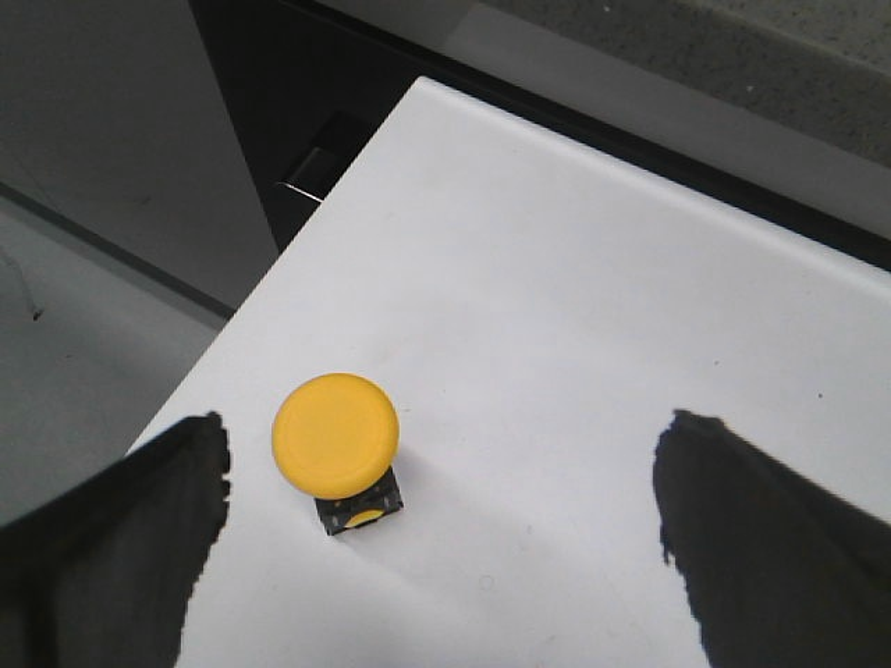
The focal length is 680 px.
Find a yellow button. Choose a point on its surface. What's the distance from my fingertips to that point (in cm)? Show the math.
Where the fingertips would meet: pixel (444, 500), depth ≈ 11.6 cm
Yellow button: pixel (336, 430), depth ≈ 20.5 cm
Ahead = object depth - fingertip depth = 20.5 - 11.6 = 8.9 cm
Right of the fingertips ≈ -3.3 cm
Down from the fingertips ≈ 0.4 cm
Straight-line distance = sqrt(ahead^2 + right^2 + down^2) = sqrt(8.9^2 + (-3.3)^2 + 0.4^2) = 9.5 cm
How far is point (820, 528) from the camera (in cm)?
7.7
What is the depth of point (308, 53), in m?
0.445
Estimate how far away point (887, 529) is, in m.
0.078
